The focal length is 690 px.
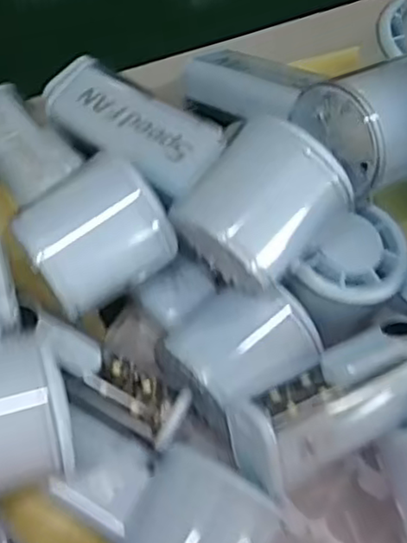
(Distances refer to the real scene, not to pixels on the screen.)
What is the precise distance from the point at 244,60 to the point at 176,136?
10.0 cm

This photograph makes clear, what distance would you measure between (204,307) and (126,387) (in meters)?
0.054

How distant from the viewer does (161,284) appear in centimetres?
33.3

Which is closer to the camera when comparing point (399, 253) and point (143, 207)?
point (143, 207)

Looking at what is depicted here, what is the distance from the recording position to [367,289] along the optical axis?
1.028 feet

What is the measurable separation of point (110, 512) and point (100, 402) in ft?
0.148

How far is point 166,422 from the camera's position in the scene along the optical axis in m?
0.306

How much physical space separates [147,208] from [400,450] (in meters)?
0.157

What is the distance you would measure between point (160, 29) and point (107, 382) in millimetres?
485

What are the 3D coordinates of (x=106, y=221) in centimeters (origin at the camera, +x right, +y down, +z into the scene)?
(-4.1, -2.1, 28.2)

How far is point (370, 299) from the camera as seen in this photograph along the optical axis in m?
0.312

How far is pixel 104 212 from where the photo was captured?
0.281 meters

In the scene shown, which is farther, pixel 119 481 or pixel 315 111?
pixel 315 111

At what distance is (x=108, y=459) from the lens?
0.299 meters

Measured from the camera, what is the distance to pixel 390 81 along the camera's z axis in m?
0.311

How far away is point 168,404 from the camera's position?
1.016 ft

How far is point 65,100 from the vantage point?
33.8 centimetres

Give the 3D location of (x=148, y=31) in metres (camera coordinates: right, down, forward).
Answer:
(-0.058, -0.250, 0.696)

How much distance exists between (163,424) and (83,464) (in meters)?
0.038

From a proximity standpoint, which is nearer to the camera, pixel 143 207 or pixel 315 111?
pixel 143 207

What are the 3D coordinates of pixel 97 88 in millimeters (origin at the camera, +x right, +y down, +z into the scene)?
(-53, -91, 334)
